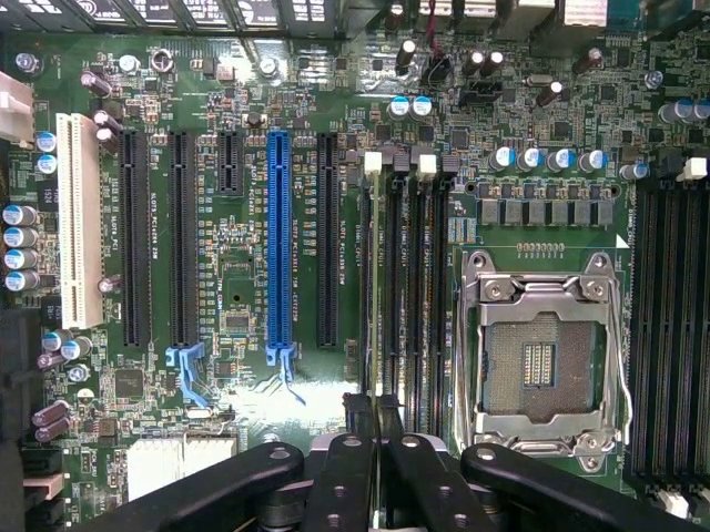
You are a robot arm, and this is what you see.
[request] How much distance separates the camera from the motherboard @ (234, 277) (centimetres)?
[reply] I'd estimate 19.2 centimetres.
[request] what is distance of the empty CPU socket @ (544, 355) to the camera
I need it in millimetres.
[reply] Close to 198 millimetres.
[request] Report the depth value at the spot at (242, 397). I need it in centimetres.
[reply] 19.5 centimetres from the camera.
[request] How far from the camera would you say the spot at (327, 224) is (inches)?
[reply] It's 7.5 inches away.
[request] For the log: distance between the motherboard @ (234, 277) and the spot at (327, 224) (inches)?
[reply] About 1.9 inches apart.
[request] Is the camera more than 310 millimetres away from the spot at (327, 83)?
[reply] No.
